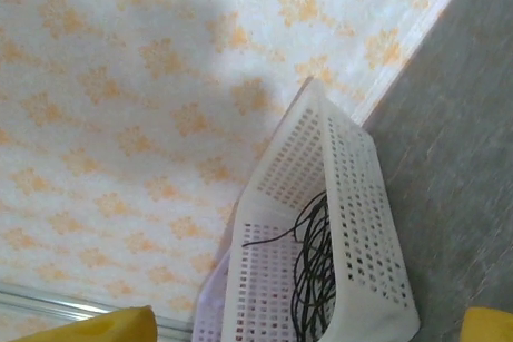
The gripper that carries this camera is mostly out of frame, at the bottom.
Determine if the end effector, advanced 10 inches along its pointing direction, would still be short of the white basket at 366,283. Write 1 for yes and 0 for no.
0
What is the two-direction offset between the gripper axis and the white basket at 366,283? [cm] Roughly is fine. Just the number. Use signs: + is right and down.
(5, 16)
